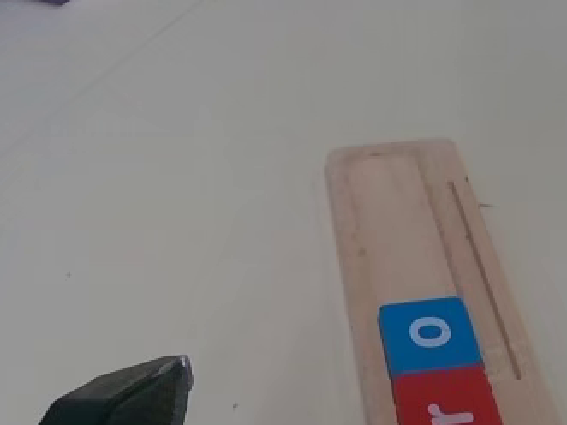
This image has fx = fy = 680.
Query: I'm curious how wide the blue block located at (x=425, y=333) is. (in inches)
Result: roughly 1.2in
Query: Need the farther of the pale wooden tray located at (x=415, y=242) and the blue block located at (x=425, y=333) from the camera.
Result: That's the pale wooden tray.
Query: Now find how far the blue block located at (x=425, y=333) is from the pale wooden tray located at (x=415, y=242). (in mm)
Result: I'd say 51mm.
